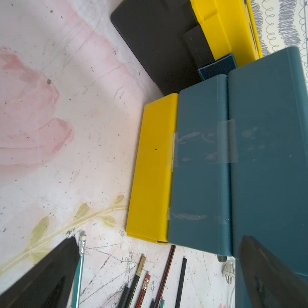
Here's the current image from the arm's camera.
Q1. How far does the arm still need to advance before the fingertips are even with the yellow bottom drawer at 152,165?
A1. I'd say 15.8 centimetres.

